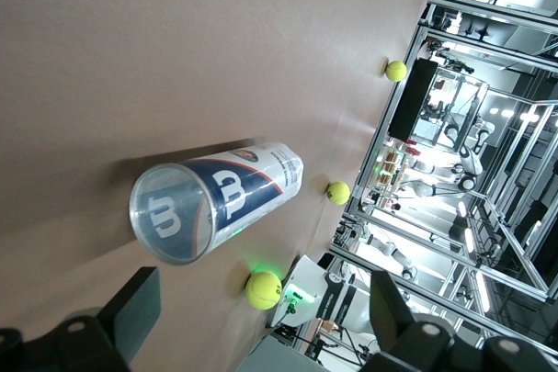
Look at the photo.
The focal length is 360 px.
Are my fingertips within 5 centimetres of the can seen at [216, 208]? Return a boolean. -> False
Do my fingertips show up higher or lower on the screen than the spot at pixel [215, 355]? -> Higher
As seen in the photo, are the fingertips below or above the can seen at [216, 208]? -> Below
